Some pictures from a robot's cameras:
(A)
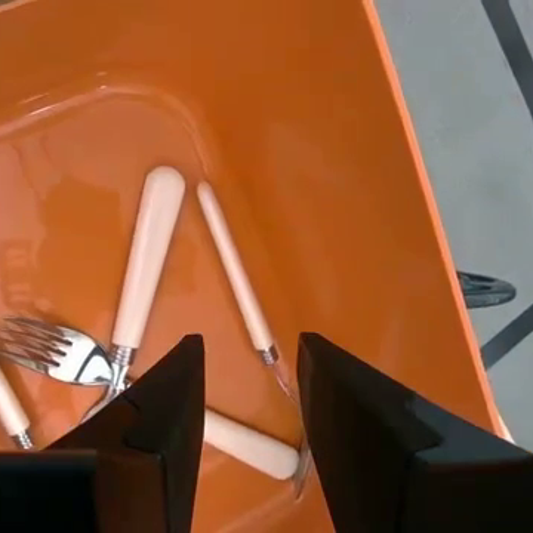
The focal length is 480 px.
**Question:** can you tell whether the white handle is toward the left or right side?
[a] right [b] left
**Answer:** [b]

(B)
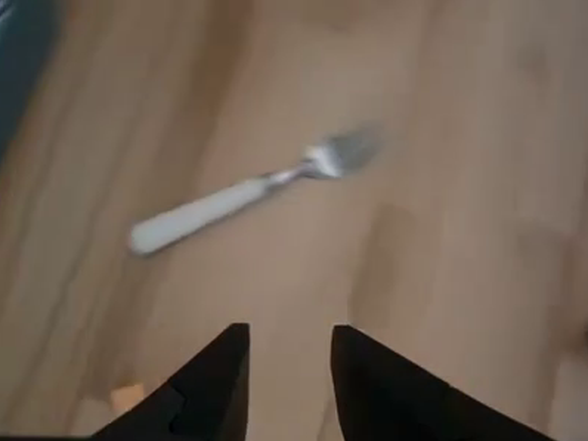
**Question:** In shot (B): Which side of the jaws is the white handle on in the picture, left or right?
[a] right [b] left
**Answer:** [b]

